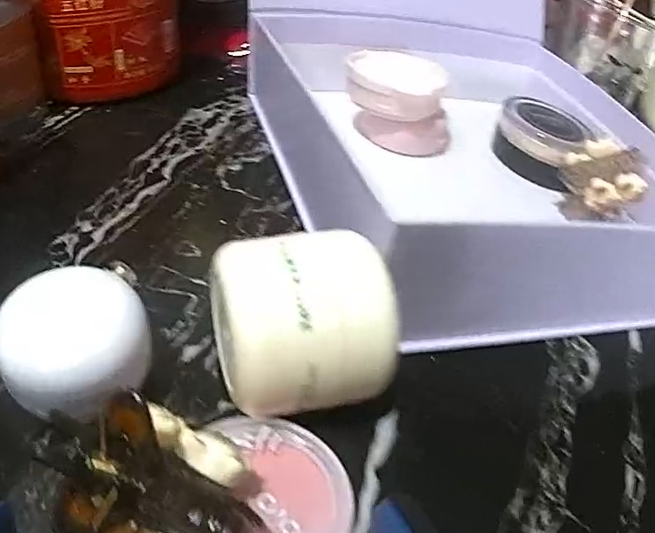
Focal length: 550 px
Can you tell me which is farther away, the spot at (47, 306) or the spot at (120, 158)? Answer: the spot at (120, 158)
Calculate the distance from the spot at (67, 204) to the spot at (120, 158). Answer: ~44 millimeters
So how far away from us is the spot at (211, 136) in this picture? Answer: ~291 millimeters
